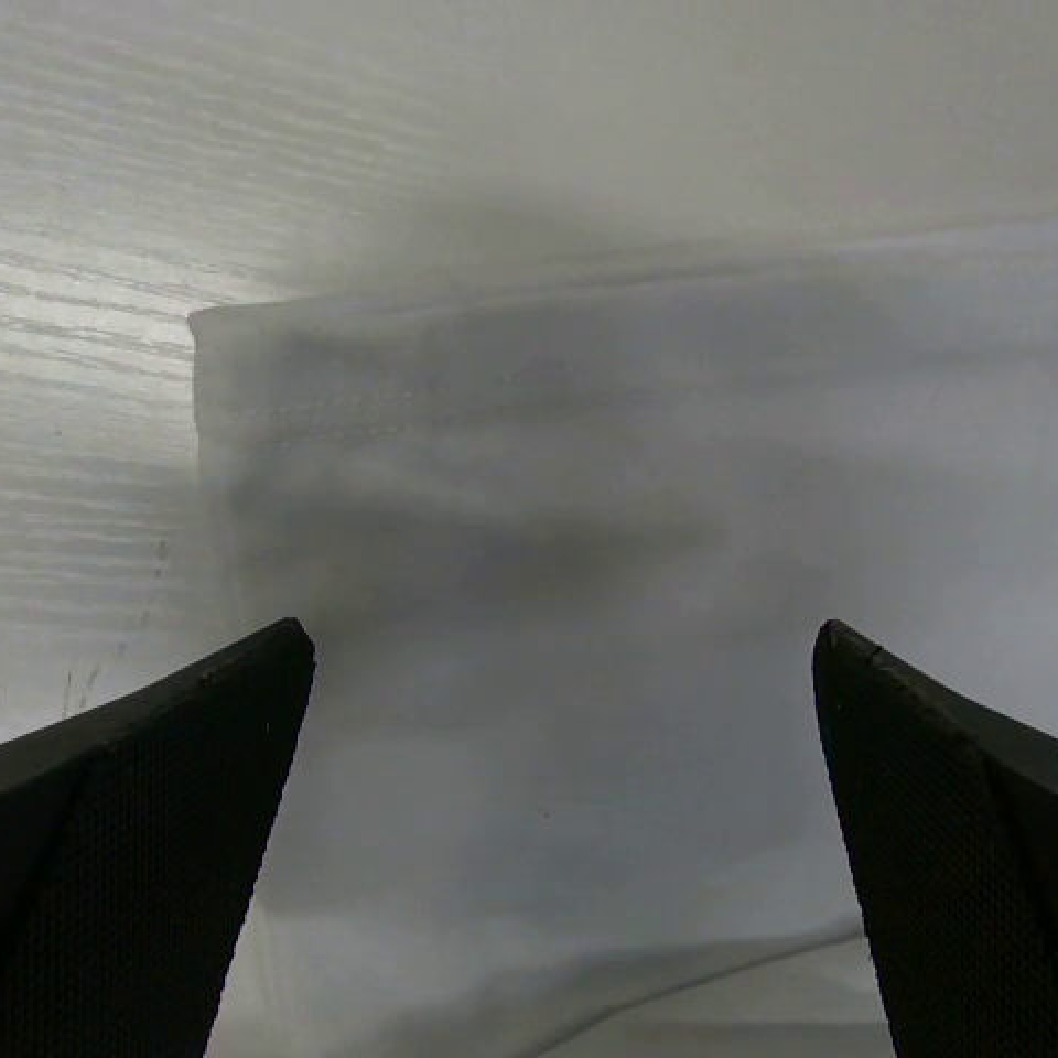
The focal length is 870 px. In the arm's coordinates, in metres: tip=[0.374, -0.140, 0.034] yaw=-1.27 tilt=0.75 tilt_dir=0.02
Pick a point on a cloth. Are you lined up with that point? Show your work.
Cloth: pixel (563, 523)
Going straight down, the gripper lands at: (532, 602)
Offset right in the picture ≈ 0.006 m
Offset up in the picture ≈ 0.016 m
Picture right, in the arm's axes = (cos(yaw), sin(yaw)) = (cos(-1.27), sin(-1.27)) = (0.296, -0.955)
Picture up, in the arm's axes = (-sin(yaw), cos(yaw)) = (0.955, 0.296)
Move = offset right × picture right + offset up × picture up = 0.006 × (0.296, -0.955) + 0.016 × (0.955, 0.296) = (0.017, -0.001) m
Target = tip + move = (0.374, -0.140) + (0.017, -0.001) = (0.391, -0.141) m
Length of the move = √(0.017² + (-0.001)²) = 0.017 m
Lined up (within 0.02 m)? 0.017 < 0.02, so yes
